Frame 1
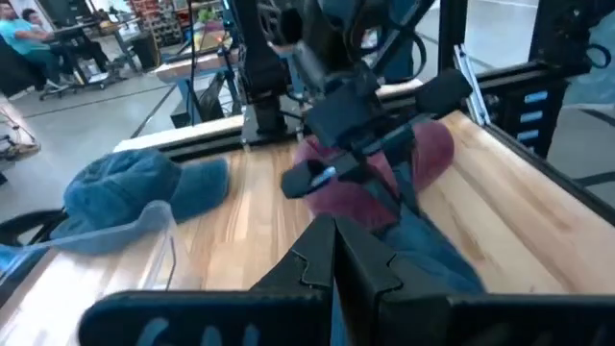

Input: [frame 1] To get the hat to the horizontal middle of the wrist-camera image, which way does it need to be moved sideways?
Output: right
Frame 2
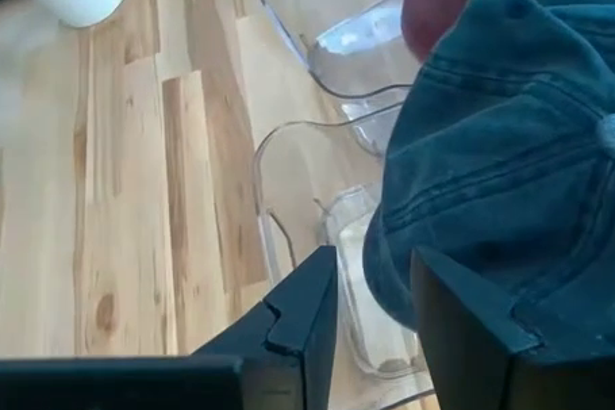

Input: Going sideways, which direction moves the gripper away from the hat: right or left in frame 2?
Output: left
